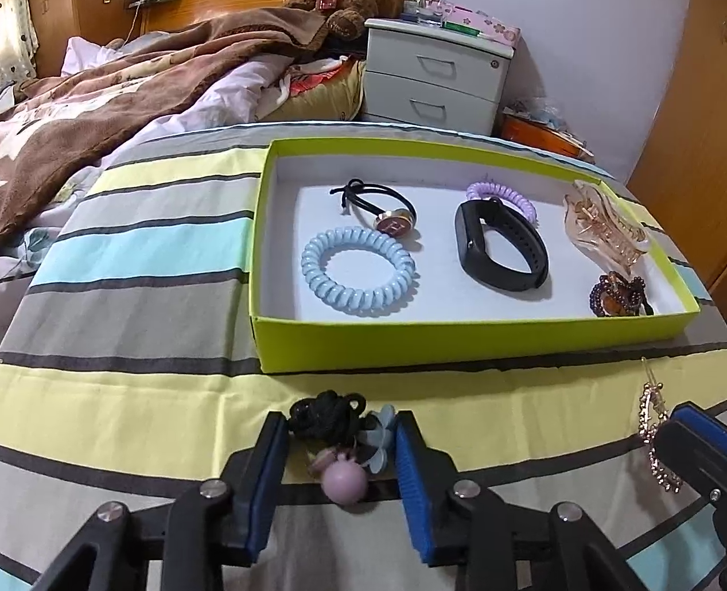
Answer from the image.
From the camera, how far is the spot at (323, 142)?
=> 0.213 metres
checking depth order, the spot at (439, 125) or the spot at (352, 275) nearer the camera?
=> the spot at (352, 275)
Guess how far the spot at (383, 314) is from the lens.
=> 0.158 metres
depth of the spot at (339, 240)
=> 0.182 metres
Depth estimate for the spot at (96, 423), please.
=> 0.107 metres
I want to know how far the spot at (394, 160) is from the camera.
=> 0.229 metres
